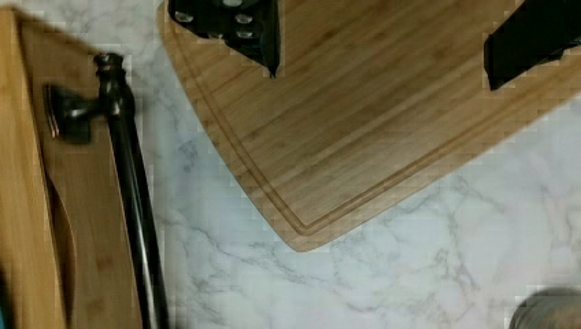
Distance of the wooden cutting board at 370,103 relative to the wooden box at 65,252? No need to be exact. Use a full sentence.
The segment joining the wooden box at 65,252 and the wooden cutting board at 370,103 has a length of 288 mm.

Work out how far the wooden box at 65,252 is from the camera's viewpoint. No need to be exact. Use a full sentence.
The distance from the camera to the wooden box at 65,252 comes out to 329 mm.

